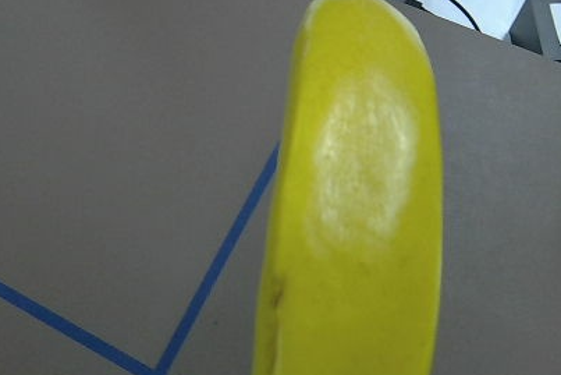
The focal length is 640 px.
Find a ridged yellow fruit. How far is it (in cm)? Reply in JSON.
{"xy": [347, 317], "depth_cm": 11.4}
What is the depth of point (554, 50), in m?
0.634
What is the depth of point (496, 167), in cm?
54.7
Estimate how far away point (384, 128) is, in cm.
12.6
